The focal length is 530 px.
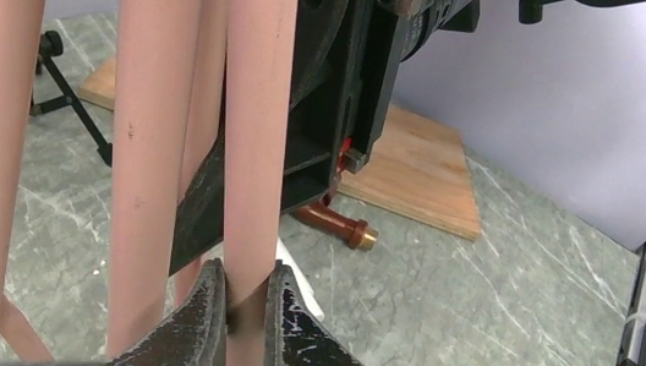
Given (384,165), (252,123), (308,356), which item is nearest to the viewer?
(308,356)

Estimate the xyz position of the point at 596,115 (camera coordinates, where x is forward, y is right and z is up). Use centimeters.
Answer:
(71.2, 34.9, 8.5)

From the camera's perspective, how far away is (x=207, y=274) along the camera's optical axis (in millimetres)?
126

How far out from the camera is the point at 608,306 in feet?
1.882

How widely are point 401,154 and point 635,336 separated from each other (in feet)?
0.994

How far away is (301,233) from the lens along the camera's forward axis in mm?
485

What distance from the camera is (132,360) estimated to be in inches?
3.01

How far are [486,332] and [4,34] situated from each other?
1.476 ft

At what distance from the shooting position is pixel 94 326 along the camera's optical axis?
33.7 cm

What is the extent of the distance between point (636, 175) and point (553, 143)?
107 mm

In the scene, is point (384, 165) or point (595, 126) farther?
point (595, 126)

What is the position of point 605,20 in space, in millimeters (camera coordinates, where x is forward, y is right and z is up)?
(668, 334, 193)

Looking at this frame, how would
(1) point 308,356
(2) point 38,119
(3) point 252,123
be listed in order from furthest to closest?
(2) point 38,119
(3) point 252,123
(1) point 308,356

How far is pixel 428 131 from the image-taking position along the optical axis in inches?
28.04

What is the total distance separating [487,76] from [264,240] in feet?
2.295

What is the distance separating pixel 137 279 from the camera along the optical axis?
13.3cm

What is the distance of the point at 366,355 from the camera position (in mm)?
404

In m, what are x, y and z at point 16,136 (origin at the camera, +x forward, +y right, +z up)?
(0.129, -0.078, 0.012)

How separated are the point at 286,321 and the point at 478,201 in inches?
22.96

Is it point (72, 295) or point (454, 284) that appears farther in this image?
point (454, 284)

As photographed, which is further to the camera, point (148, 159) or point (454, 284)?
point (454, 284)

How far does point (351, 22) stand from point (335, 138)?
4.8 centimetres

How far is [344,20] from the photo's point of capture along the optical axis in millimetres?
163
